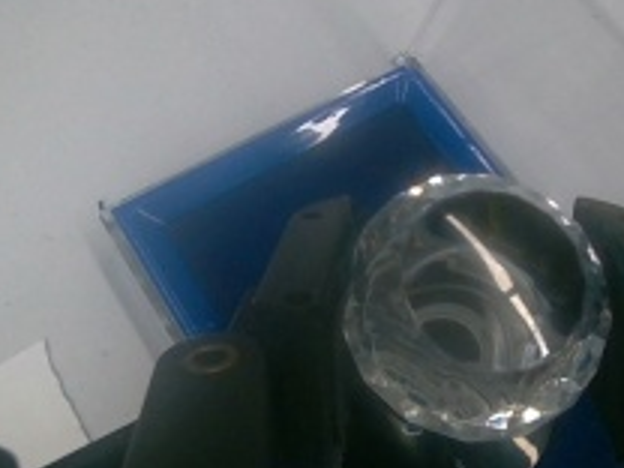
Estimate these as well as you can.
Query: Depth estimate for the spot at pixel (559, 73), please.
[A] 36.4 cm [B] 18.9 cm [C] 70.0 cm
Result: B
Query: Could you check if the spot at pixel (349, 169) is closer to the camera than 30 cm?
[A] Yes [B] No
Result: A
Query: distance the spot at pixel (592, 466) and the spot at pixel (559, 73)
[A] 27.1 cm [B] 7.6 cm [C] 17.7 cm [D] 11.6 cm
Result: D
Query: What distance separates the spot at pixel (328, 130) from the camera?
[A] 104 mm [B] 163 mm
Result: B
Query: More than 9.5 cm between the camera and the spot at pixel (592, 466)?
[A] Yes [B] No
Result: A
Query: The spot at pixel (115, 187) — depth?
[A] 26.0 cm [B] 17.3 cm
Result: B
